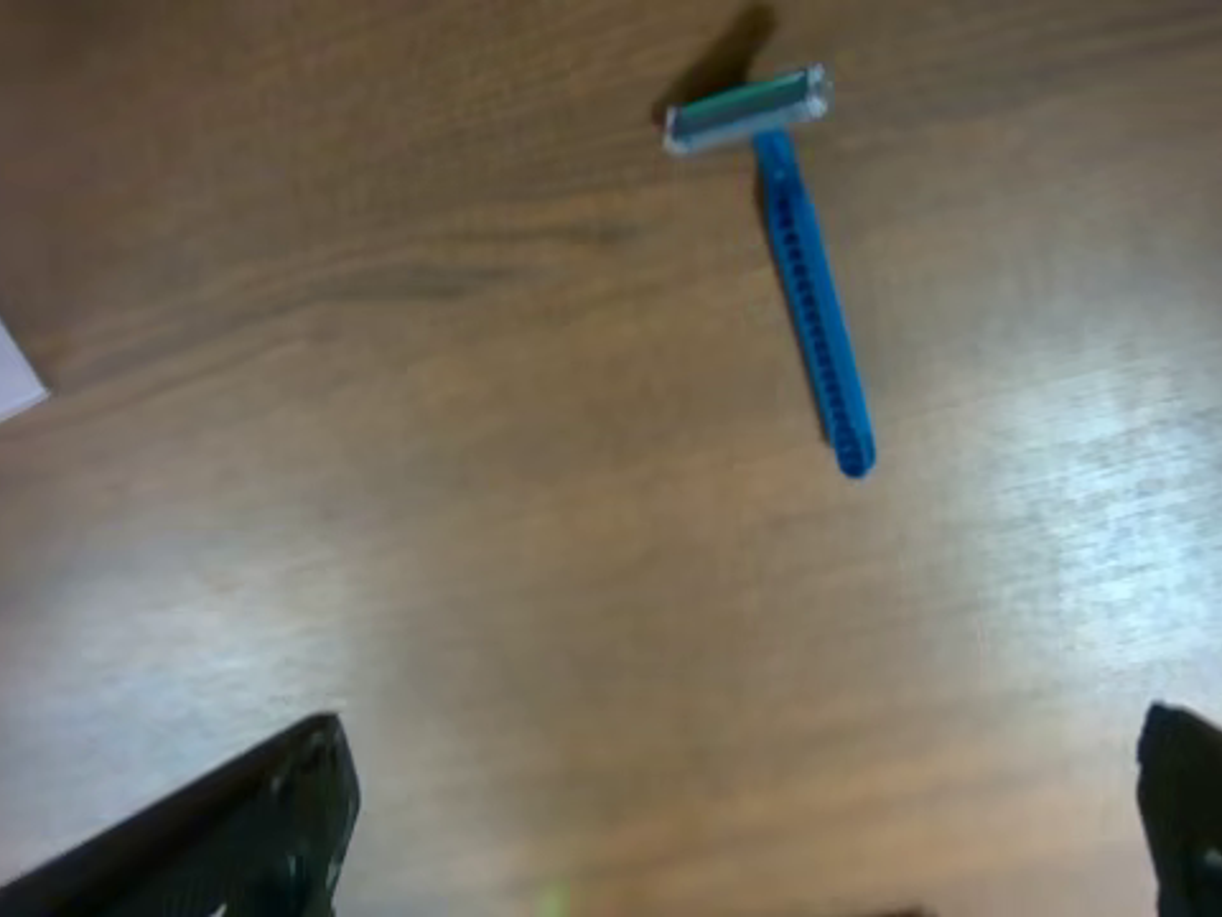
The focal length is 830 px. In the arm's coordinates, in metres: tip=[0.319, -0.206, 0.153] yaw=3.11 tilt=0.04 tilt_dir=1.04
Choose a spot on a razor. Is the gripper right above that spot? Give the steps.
Razor: at (747, 113)
Spot straight below the gripper: (739, 328)
Offset right in the picture: about 0.002 m
Offset up in the picture: about 0.059 m
Picture right, in the arm's axes = (cos(yaw), sin(yaw)) = (cos(3.11), sin(3.11)) = (-1.000, 0.032)
Picture up, in the arm's axes = (-sin(yaw), cos(yaw)) = (-0.032, -1.000)
Move = offset right * picture right + offset up * picture up = 0.002 * (-1.000, 0.032) + 0.059 * (-0.032, -1.000) = (-0.004, -0.059) m
Target = tip + move = (0.319, -0.206) + (-0.004, -0.059) = (0.315, -0.265) m
Distance to move = sqrt((-0.004)^2 + (-0.059)^2) = 0.059 m
Lined up (within 0.02 m)? 0.059 >= 0.02, so no
